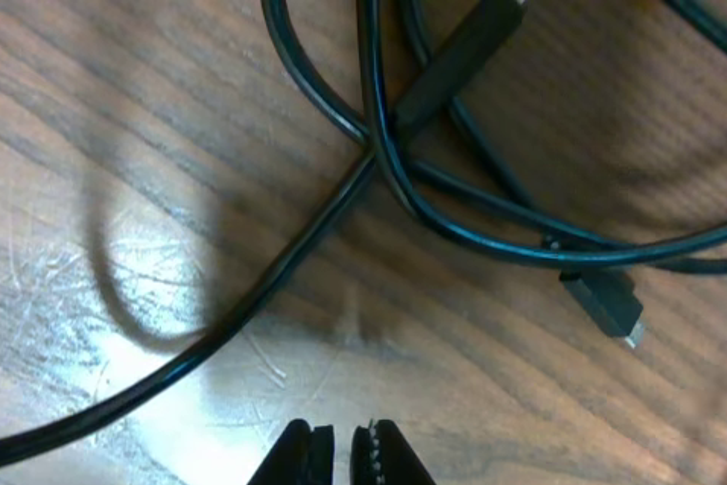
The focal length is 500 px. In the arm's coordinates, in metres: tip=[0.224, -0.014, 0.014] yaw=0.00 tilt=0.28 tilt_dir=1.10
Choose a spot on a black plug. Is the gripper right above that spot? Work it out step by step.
Black plug: at (601, 288)
Spot straight below the gripper: (324, 387)
Error right in the image ≈ 0.066 m
Error up in the image ≈ 0.026 m
Image right, in the arm's axes = (cos(yaw), sin(yaw)) = (cos(0.00), sin(0.00)) = (1.000, 0.000)
Image up, in the arm's axes = (-sin(yaw), cos(yaw)) = (0.000, 1.000)
Move = error right × image right + error up × image up = 0.066 × (1.000, 0.000) + 0.026 × (0.000, 1.000) = (0.066, 0.026) m
New position = tip + move = (0.224, -0.014) + (0.066, 0.026) = (0.290, 0.012) m
Distance to move = √(0.066² + 0.026²) = 0.071 m
Lined up (within 0.02 m)? 0.071 ≥ 0.02, so no
